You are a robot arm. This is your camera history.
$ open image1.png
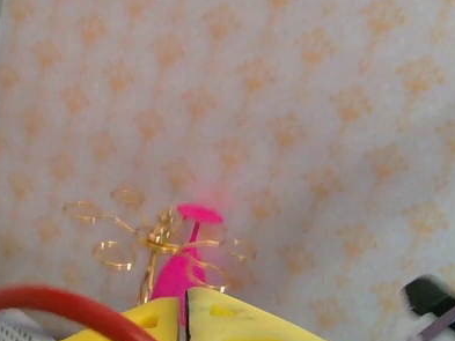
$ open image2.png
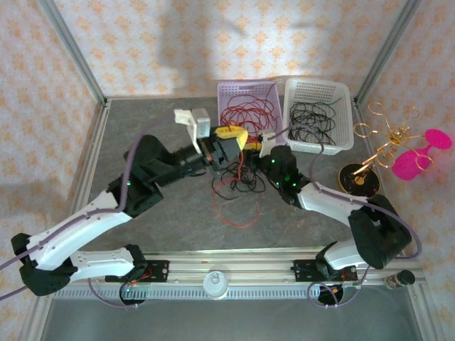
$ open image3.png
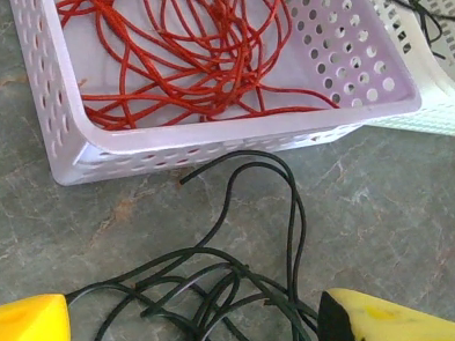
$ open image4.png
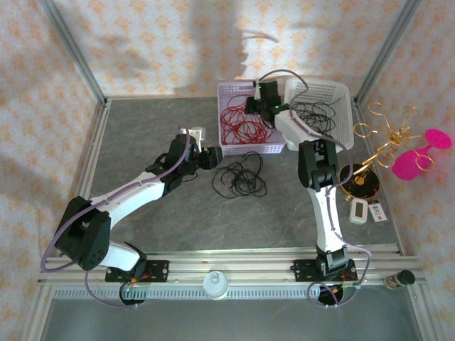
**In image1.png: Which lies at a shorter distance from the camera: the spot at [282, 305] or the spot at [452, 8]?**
The spot at [452, 8].

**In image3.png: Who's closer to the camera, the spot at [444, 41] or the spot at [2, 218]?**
The spot at [2, 218].

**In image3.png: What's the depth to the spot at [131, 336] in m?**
Roughly 0.243 m.

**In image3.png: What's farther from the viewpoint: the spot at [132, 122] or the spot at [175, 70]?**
The spot at [175, 70].

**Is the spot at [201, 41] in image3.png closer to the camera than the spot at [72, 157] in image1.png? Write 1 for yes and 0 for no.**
1

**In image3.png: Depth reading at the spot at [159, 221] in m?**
Roughly 0.278 m.

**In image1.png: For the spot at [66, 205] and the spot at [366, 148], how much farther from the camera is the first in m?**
Roughly 0.131 m.

